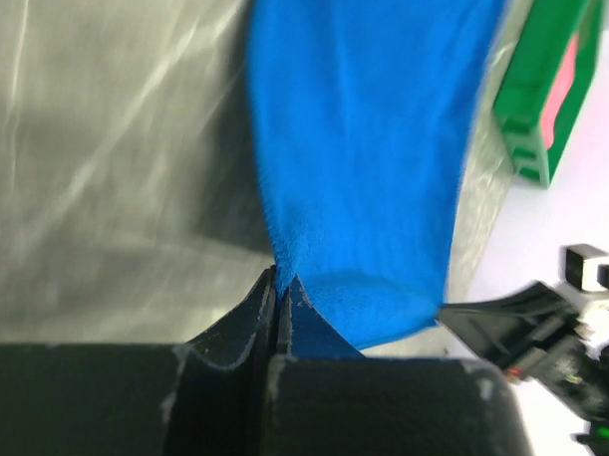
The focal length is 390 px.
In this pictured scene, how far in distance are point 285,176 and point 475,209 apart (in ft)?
1.627

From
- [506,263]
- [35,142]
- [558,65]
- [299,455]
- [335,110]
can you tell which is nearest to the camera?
[299,455]

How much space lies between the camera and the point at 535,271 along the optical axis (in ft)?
2.493

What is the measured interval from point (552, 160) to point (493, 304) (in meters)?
0.525

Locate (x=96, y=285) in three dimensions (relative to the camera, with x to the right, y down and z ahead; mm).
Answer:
(-89, 25, 165)

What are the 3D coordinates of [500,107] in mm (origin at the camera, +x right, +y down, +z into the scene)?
(257, -159, 513)

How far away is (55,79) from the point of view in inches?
5.11

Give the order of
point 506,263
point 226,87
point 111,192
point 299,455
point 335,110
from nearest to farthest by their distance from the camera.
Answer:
point 299,455
point 111,192
point 226,87
point 335,110
point 506,263

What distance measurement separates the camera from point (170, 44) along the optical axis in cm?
15.7

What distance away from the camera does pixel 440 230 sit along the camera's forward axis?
36.4 cm

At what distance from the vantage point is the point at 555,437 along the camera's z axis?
704 mm

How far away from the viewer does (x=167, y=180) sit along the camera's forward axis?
0.176m

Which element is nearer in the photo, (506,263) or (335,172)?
(335,172)

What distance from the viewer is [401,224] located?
1.081ft

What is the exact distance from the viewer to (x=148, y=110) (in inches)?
6.23

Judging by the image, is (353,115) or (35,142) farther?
(353,115)

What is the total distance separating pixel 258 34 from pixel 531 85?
438 millimetres

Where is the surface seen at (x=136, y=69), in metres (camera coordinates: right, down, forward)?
(-0.065, -0.061, 0.149)

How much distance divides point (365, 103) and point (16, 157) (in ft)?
0.666

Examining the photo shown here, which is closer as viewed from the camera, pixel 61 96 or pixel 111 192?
pixel 61 96

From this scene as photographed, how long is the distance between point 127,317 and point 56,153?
0.082 metres

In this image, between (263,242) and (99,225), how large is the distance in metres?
0.103

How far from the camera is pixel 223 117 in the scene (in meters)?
0.189
